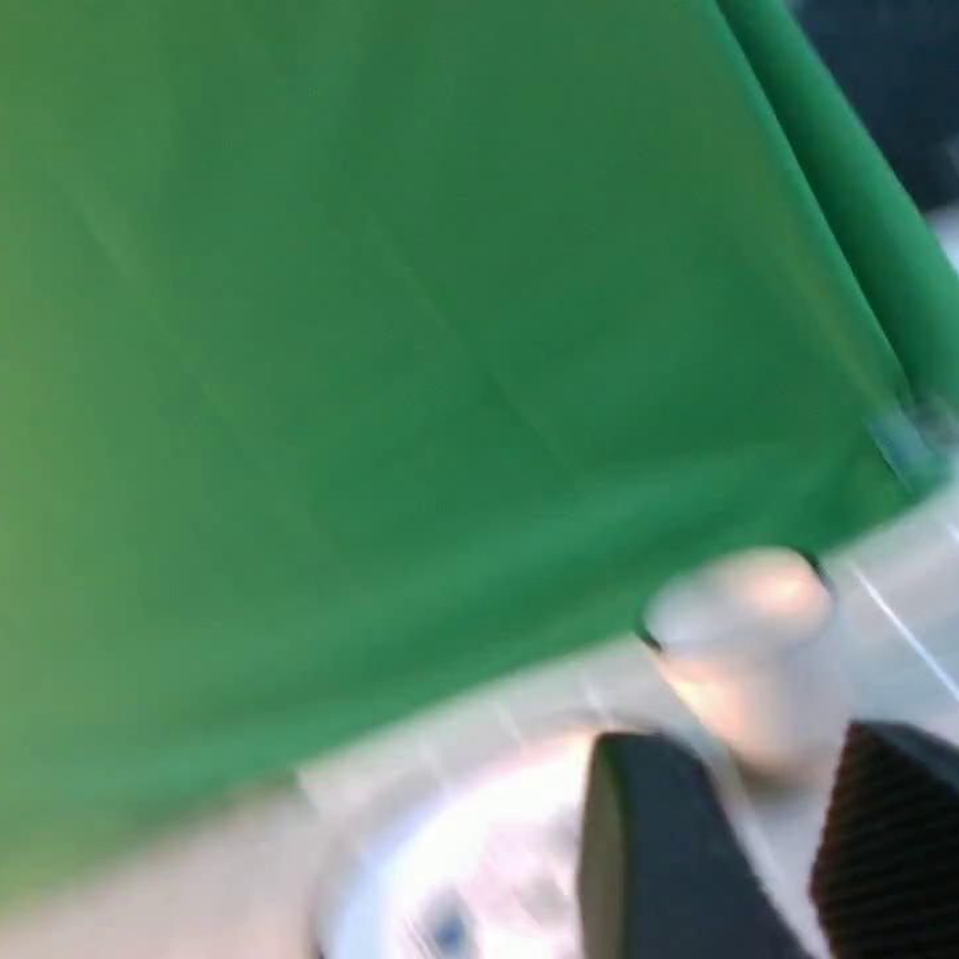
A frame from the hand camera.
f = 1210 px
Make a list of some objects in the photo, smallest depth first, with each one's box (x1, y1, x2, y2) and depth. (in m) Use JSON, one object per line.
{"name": "white cup", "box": [642, 549, 852, 779], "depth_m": 0.490}
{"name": "white plate", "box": [317, 726, 599, 959], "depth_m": 0.549}

